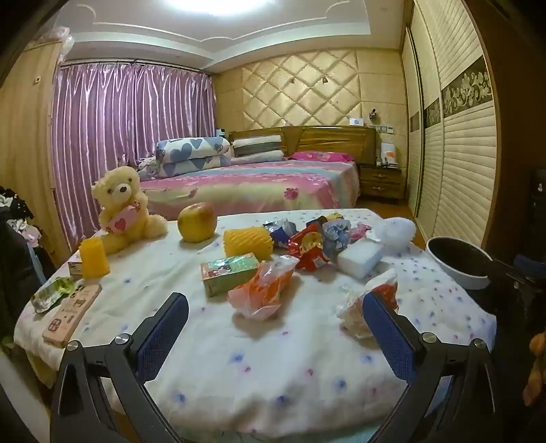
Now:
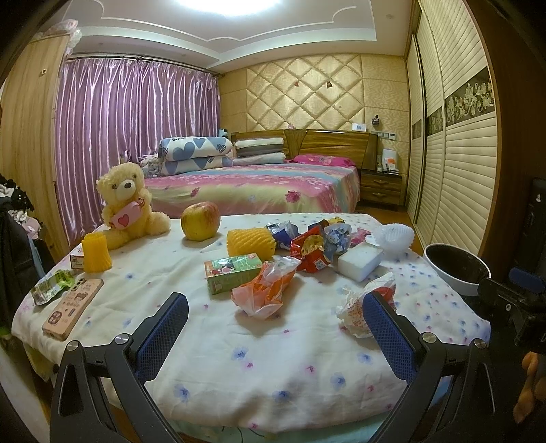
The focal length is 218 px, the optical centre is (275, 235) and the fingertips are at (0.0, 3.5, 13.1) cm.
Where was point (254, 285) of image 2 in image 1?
[251, 286]
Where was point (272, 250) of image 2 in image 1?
[270, 249]
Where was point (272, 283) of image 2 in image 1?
[269, 284]
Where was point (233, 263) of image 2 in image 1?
[230, 264]
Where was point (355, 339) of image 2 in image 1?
[356, 340]
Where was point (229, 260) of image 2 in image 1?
[225, 261]
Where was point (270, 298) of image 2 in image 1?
[268, 299]
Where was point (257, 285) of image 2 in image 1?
[254, 286]
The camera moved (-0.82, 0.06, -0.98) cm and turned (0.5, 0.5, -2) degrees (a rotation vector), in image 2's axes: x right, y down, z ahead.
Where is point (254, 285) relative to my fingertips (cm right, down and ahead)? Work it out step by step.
In image 1: (251, 286)
Lens distortion: small
With the camera's turn undone = (251, 286) rotated by (-0.5, -0.5, 2) degrees = (247, 287)
Parallax in x = 247 - 254 = -7 px, too small to triangulate
Depth ≈ 28.8 cm
Right of the camera ≈ -2.8 cm
Down from the camera ≈ 6.8 cm
Offset = (right, down, depth) - fingertips = (-2.8, 6.8, 28.8) - (0.0, 3.5, 13.1) = (-2.8, 3.3, 15.7) cm
Between the fingers? no
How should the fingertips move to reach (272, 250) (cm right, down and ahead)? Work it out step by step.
In image 1: (270, 249)
Lens distortion: small
With the camera's turn undone = (270, 249) rotated by (-0.5, -0.5, 2) degrees = (268, 251)
Parallax in x = 268 - 272 = -4 px, too small to triangulate
Depth ≈ 40.0 cm
Right of the camera = (x - centre x) × depth / focal length = (272 - 275) × 40.0 / 218 = -0.6 cm
Down from the camera = (y - centre y) × depth / focal length = (250 - 235) × 40.0 / 218 = 2.8 cm
Offset = (right, down, depth) - fingertips = (-0.6, 2.8, 40.0) - (0.0, 3.5, 13.1) = (-0.6, -0.7, 26.9) cm
Between the fingers? no
